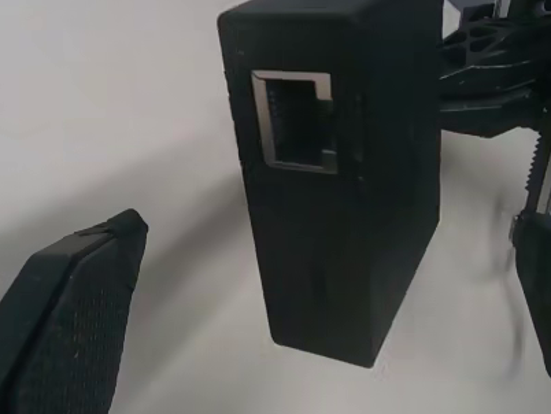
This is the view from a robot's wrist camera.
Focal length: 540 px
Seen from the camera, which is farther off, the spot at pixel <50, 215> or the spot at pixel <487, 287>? The spot at pixel <487, 287>.
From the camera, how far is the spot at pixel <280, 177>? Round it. Roughly 9 cm.
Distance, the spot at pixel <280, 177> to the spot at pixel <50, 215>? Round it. Roughly 10 cm.
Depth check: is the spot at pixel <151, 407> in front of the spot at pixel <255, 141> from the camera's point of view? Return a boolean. False
